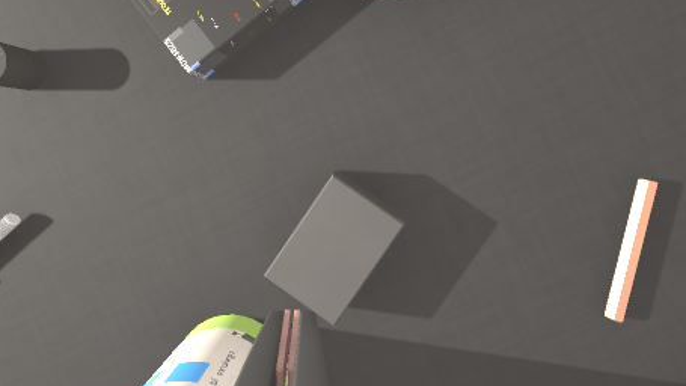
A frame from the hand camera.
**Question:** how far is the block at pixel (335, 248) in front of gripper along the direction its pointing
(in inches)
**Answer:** roughly 2.5 in

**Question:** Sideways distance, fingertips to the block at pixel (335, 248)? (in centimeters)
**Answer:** 1.4 cm to the right

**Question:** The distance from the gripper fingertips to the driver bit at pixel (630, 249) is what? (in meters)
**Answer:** roughly 0.175 m

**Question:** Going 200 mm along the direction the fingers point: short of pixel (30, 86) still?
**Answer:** no

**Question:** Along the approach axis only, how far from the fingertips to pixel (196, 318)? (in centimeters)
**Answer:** roughly 8.0 cm

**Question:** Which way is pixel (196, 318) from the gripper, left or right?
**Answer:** left

